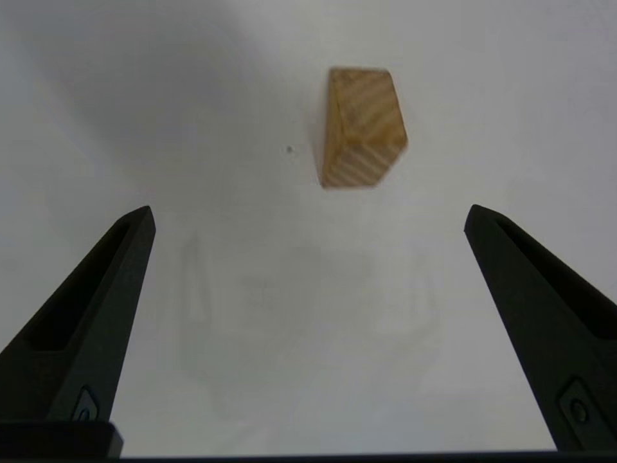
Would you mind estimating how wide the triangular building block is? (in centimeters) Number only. 3.2
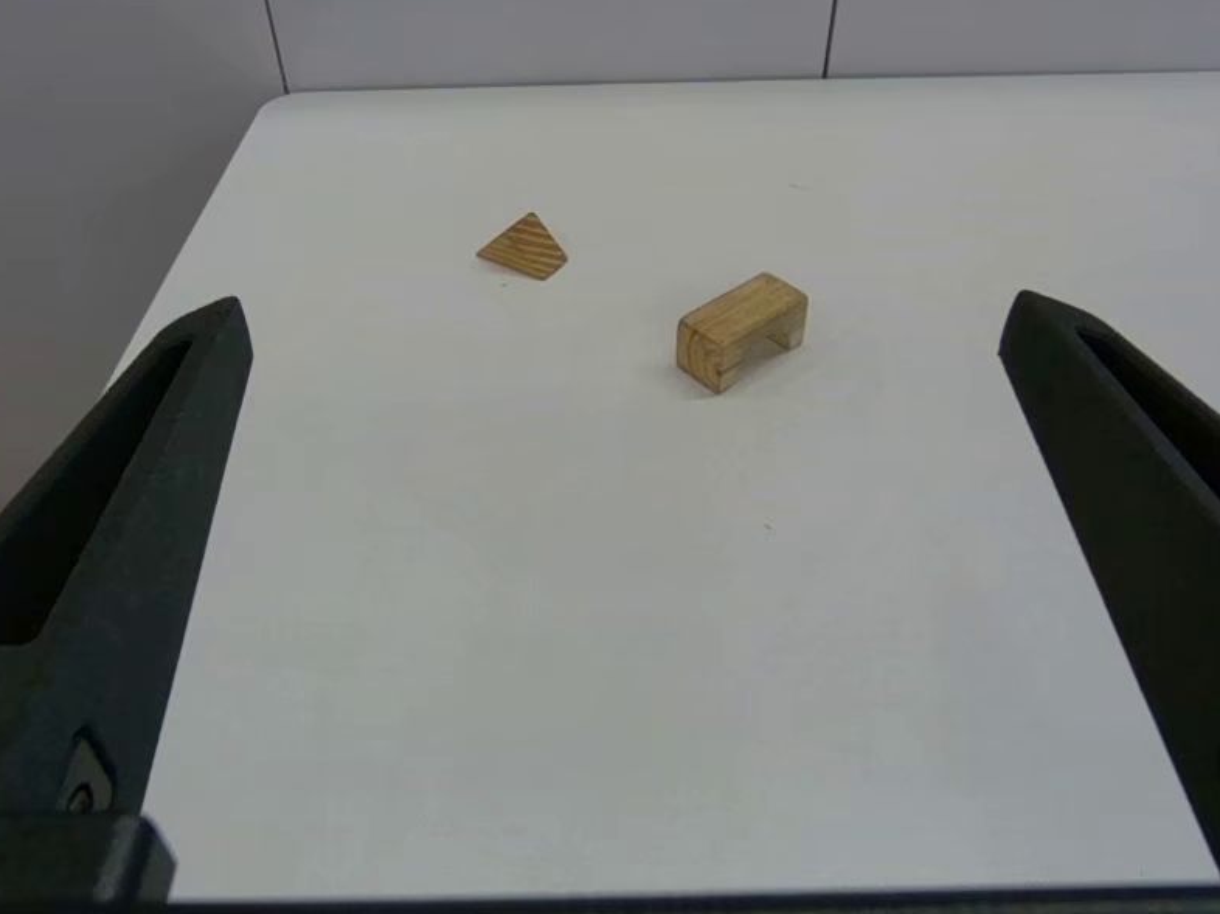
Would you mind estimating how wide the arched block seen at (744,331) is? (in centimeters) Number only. 3.8
